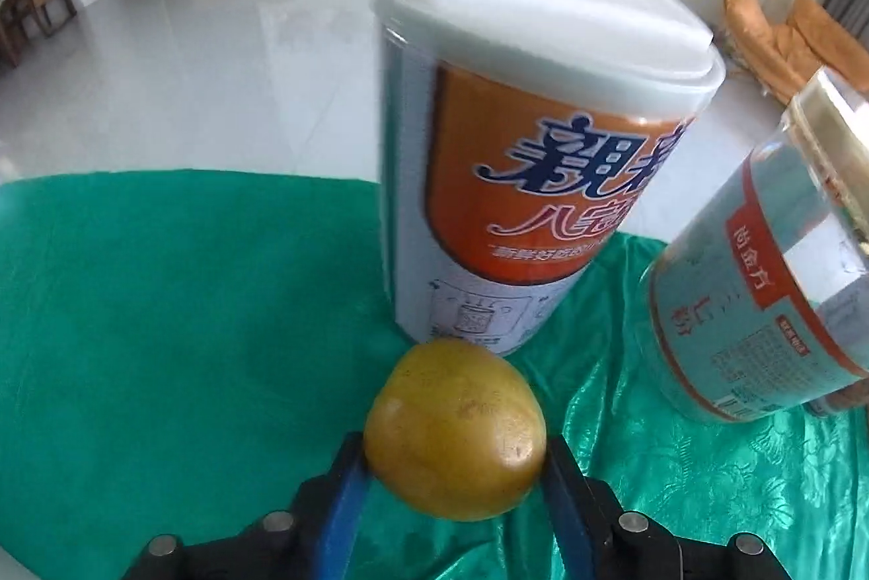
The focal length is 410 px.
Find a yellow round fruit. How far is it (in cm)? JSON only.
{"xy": [455, 436], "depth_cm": 8.9}
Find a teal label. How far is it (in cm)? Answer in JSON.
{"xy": [717, 303], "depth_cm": 10.3}
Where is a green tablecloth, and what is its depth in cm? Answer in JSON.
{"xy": [128, 311], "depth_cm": 11.7}
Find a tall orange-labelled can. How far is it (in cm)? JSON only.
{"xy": [525, 165], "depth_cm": 5.6}
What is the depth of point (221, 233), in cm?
13.3
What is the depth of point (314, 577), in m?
0.063
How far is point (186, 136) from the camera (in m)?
0.157
